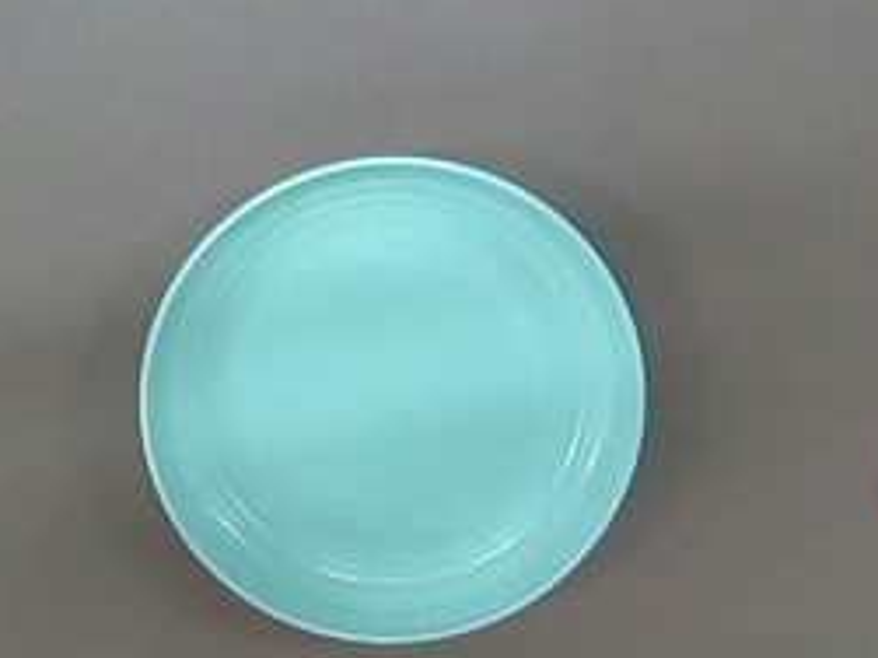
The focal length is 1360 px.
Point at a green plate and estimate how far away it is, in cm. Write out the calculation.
Location: (393, 383)
Opposite edges: (141, 400), (641, 400)
Apparent span = 641 − 141 = 500 px
Real span ≈ 19.6 cm
Depth = focal length × real span ÷ apparent span = 1360 × 19.6 ÷ 500 = 53.3 cm
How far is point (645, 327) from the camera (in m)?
0.55
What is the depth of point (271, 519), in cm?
55.6
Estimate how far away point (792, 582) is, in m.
0.58
